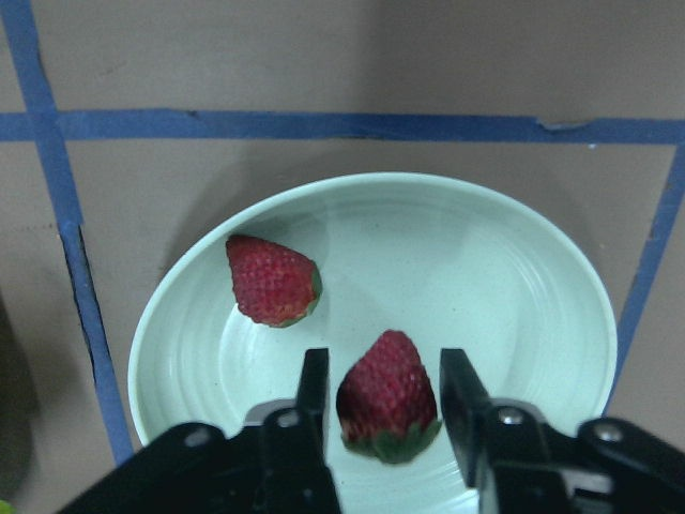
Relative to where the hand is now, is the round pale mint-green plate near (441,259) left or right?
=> right
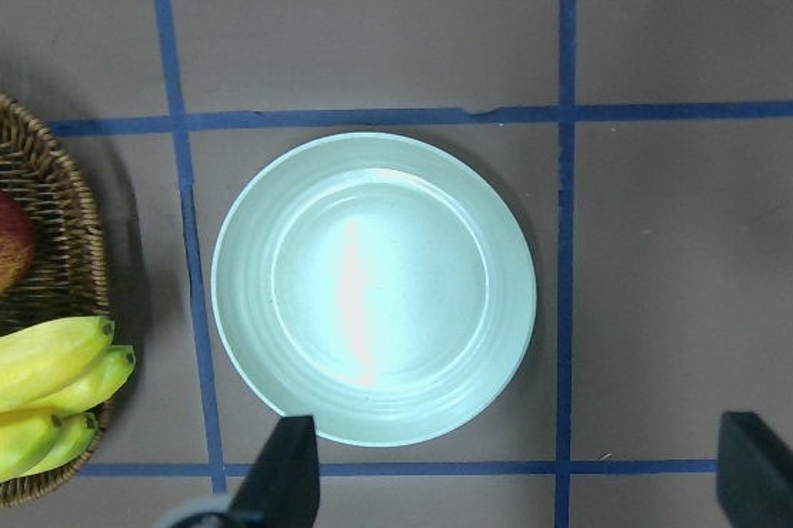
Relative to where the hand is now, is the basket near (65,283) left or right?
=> left
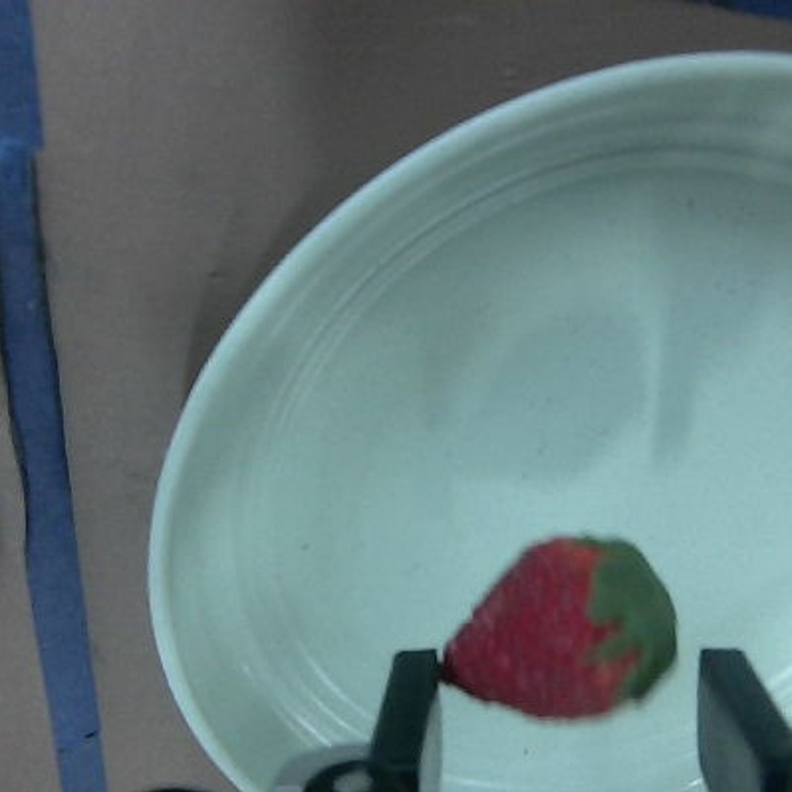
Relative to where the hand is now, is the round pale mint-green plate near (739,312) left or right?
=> right
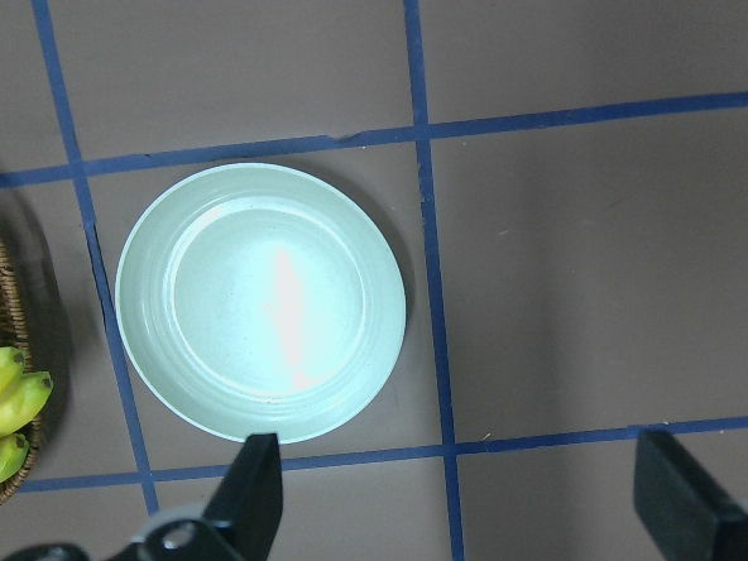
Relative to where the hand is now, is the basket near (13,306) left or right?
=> left
